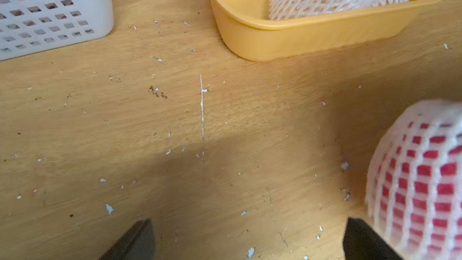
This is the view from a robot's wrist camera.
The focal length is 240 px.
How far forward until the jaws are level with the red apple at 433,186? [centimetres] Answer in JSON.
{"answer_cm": 2.7}
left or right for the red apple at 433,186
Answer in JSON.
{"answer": "right"}
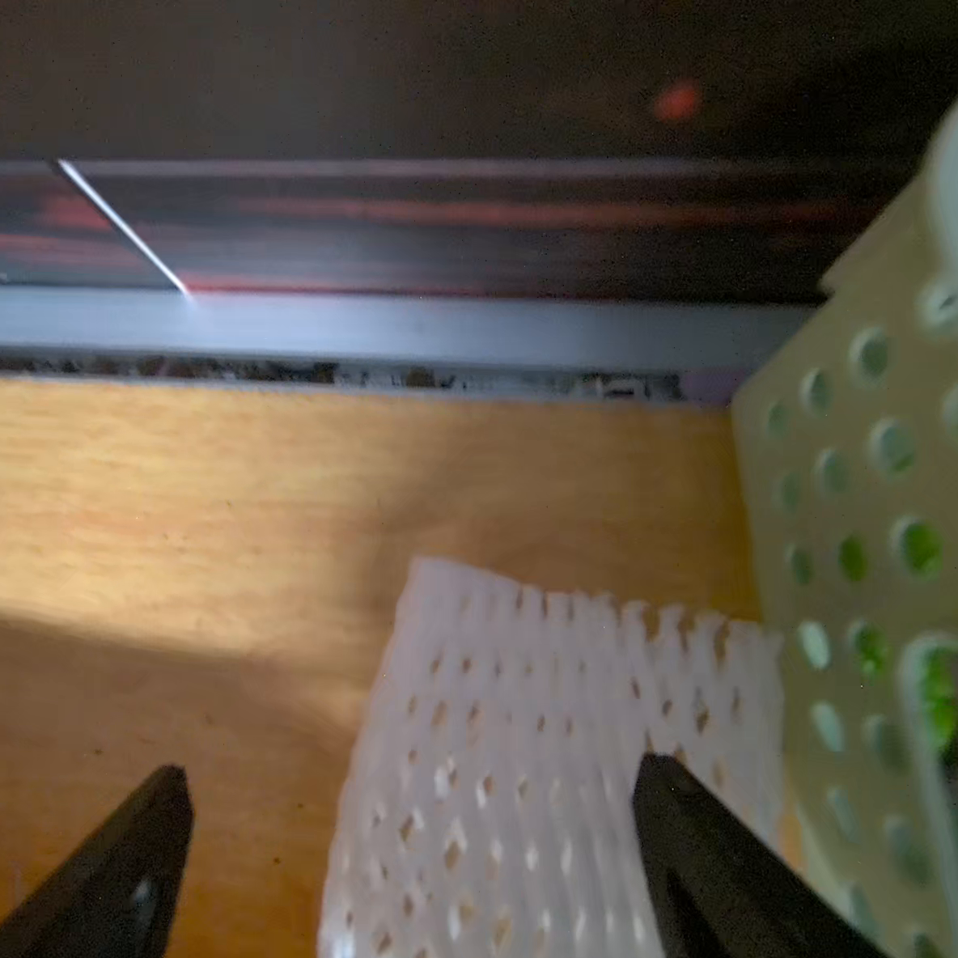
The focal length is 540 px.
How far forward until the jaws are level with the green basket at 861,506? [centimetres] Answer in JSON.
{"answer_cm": 2.4}
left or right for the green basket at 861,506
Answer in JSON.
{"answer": "right"}
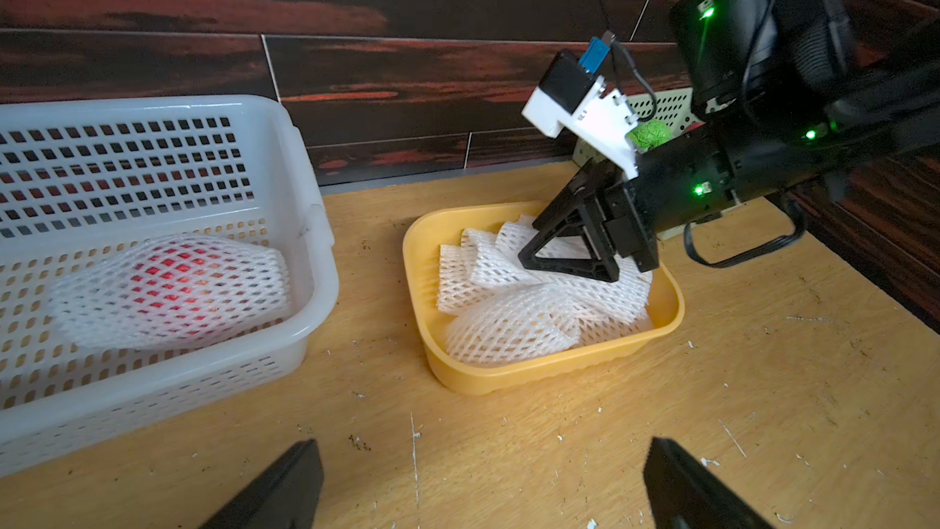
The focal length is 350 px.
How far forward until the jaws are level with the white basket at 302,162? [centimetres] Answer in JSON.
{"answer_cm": 21.9}
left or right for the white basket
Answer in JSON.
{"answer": "left"}
